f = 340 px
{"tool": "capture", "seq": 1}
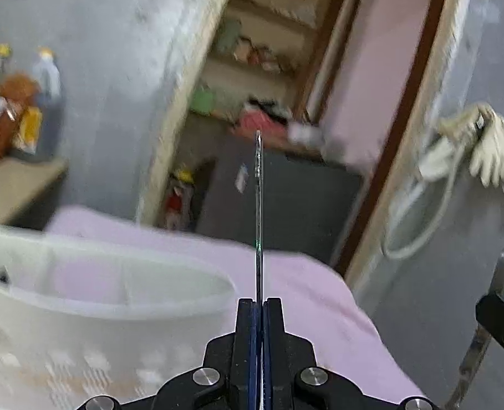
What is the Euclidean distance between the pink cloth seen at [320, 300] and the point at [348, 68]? 1677 mm
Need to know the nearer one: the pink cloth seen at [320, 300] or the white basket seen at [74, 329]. the white basket
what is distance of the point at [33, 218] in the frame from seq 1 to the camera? 749 mm
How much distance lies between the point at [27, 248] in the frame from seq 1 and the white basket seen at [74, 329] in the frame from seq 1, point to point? 82 mm
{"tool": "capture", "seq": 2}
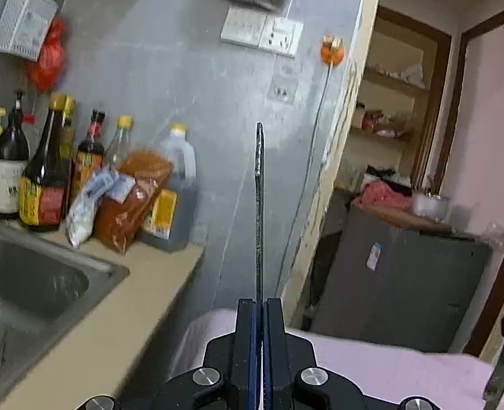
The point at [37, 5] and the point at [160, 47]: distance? 308 mm
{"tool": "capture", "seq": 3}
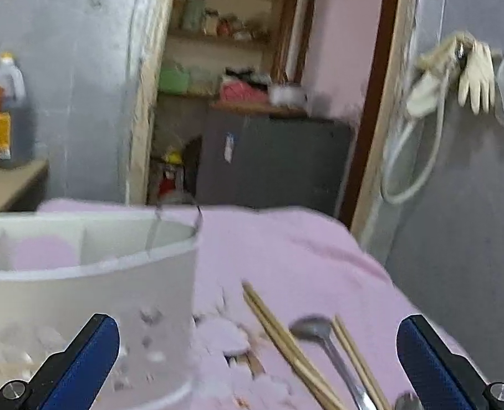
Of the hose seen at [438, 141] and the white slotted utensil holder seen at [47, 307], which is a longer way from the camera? the hose
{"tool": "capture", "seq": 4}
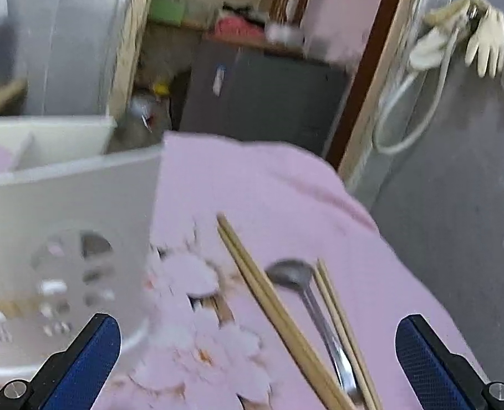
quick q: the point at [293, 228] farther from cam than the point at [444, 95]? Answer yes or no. no
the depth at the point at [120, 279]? 144 mm
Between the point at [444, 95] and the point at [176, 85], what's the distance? 1308 mm
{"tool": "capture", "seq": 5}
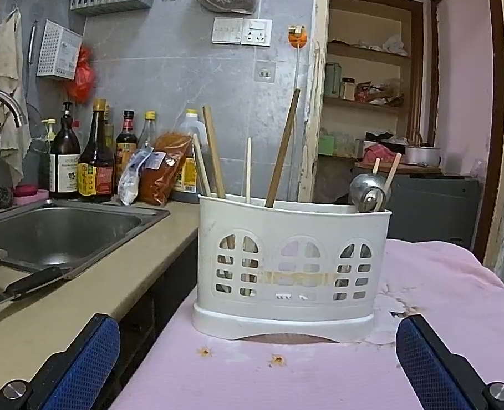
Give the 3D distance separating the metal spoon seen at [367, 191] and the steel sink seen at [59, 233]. 724 mm
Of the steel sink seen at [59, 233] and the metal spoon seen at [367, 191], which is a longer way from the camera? the steel sink
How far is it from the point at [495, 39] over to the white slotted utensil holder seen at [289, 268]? 1277 mm
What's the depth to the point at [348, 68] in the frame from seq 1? 1805 mm
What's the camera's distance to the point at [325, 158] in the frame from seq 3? 1383 mm
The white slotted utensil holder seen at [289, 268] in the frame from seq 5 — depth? 291 mm
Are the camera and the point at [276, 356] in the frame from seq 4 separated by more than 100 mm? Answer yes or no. yes
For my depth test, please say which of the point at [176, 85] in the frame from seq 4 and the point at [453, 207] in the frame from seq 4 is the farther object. the point at [176, 85] in the frame from seq 4
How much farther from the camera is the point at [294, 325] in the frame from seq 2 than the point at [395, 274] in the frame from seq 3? 656 mm
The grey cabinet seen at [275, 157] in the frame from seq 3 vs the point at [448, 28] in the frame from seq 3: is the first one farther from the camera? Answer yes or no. yes
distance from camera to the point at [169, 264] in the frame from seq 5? 499 mm
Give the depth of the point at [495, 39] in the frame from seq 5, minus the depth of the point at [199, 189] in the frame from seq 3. -762 mm
